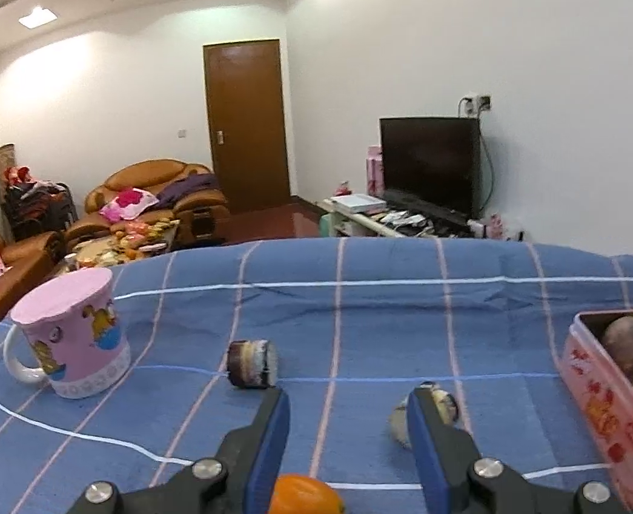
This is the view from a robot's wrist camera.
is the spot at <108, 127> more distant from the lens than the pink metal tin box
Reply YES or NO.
YES.
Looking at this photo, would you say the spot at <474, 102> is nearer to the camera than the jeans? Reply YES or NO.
I don't see the jeans anywhere in the frame.
